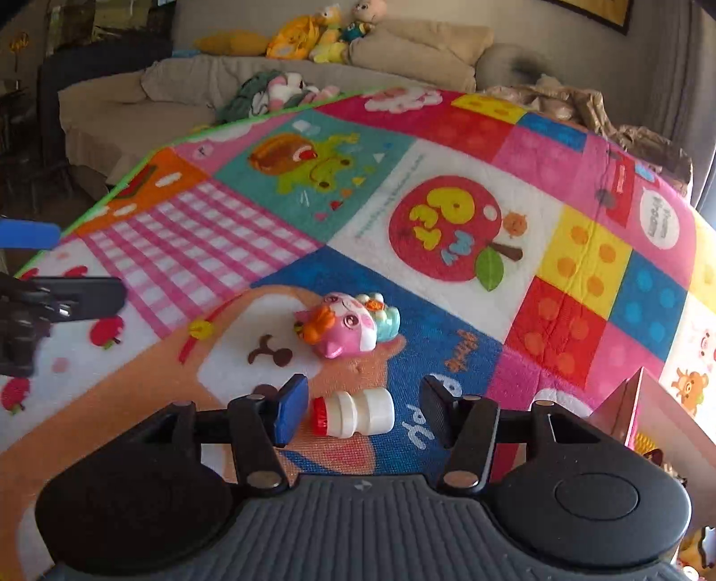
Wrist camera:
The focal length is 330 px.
From the camera, how far is the pink pig toy at (347,328)?
Answer: 206 millimetres.
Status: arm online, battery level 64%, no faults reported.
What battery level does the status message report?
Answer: 64%
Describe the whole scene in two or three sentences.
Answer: A colourful patchwork mat with cartoon prints fills most of the view, with a small white bottle and a pink toy lying on it. Black robot parts are in the foreground, and an open box of items sits at the right. A sofa with cushions and soft toys is in the background.
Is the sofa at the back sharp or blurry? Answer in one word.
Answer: Blurry
Need to know how much deeper the surface at (429,176) is than the red cap at (319,416).
Answer: 202 millimetres.
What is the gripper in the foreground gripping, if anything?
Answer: Nothing, its jaws are open
